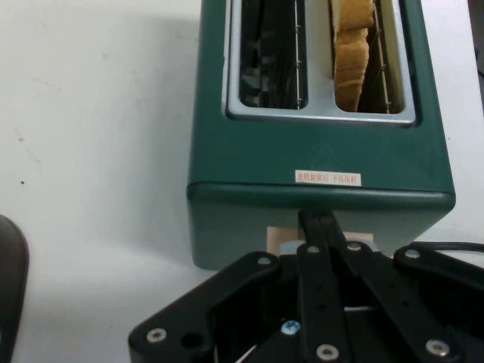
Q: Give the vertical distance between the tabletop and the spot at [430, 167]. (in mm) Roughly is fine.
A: 161 mm
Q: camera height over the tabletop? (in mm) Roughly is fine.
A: 342 mm
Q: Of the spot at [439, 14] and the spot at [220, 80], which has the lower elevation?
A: the spot at [439, 14]
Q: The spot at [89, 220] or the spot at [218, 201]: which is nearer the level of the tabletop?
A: the spot at [89, 220]
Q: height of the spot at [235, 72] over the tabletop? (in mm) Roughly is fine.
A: 158 mm
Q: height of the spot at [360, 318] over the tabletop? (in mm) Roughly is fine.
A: 226 mm
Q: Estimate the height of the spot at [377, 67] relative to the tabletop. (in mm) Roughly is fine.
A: 142 mm
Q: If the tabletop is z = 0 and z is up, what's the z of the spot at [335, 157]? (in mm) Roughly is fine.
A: 161 mm
